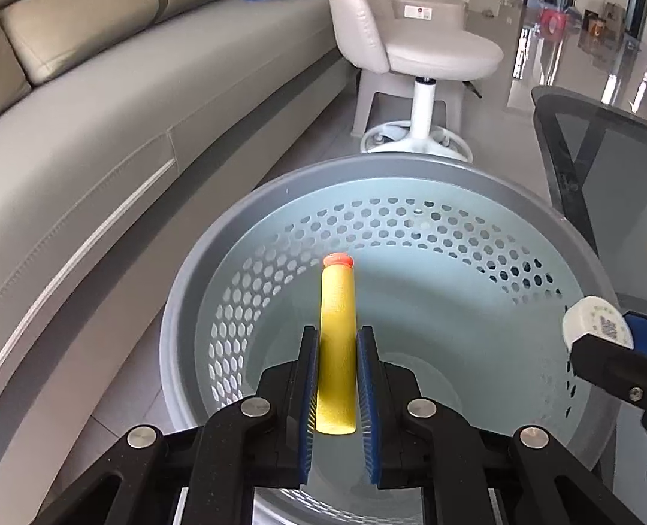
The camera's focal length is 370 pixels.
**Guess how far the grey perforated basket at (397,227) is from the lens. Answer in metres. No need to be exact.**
0.30 metres or so.

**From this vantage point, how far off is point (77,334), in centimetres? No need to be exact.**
Somewhere near 39 centimetres.

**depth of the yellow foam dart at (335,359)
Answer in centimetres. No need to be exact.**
Roughly 11 centimetres.

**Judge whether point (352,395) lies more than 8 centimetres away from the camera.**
Yes.

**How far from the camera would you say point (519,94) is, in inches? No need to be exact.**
I'd say 57 inches.

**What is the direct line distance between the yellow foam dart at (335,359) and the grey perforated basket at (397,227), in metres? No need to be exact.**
~0.21 metres

